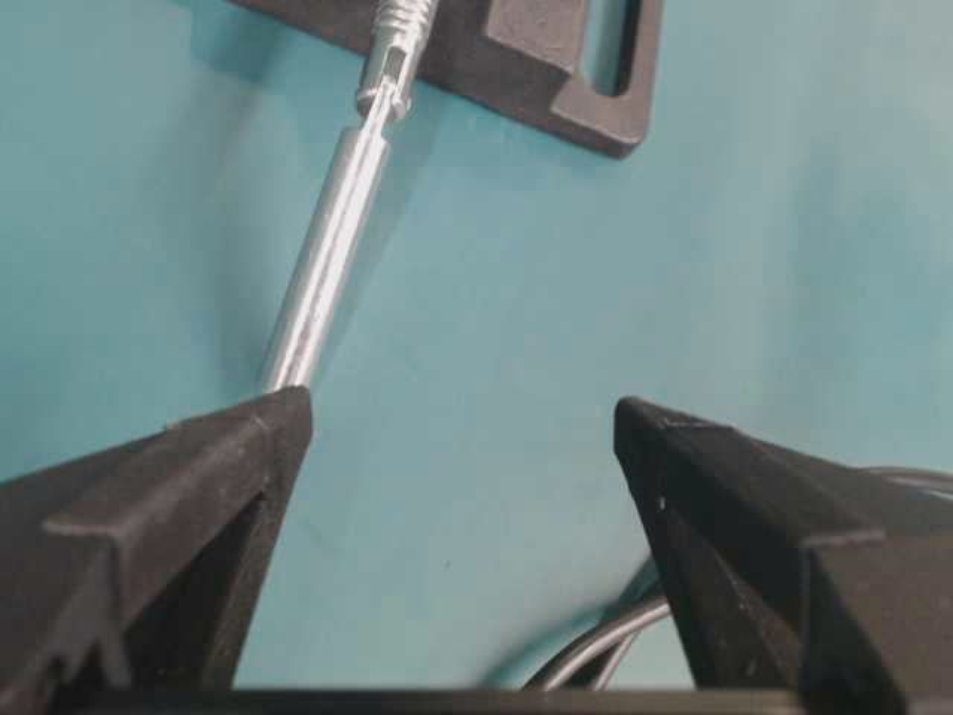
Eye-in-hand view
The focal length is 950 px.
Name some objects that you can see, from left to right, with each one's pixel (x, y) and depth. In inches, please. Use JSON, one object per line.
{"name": "silver metal rod", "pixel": [401, 27], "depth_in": 8.4}
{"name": "black plastic bracket", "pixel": [520, 60], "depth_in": 9.9}
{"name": "gray cable", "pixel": [597, 641], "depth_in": 8.7}

